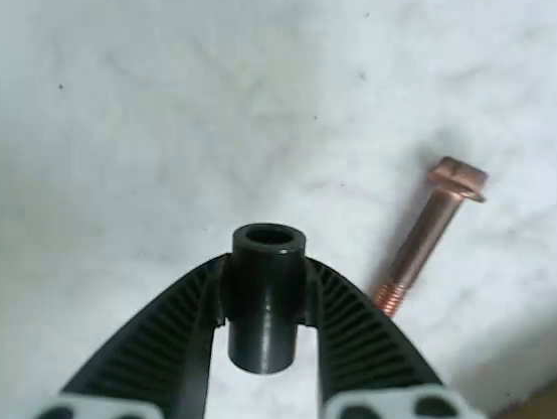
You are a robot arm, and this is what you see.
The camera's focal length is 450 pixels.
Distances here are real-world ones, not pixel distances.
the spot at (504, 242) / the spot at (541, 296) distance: 27 mm.
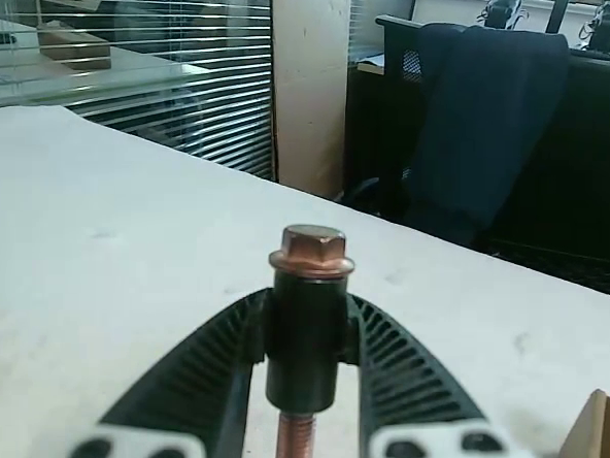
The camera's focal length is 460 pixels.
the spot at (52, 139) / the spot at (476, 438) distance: 628 mm.
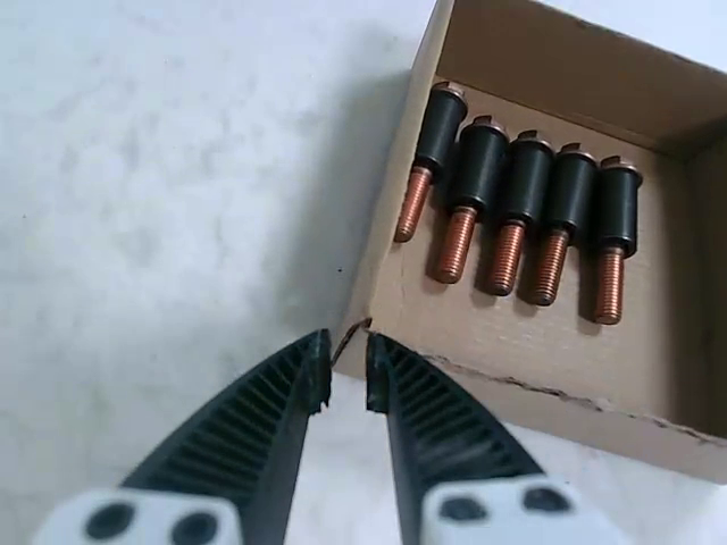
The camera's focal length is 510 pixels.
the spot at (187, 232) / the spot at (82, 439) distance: 73 mm.
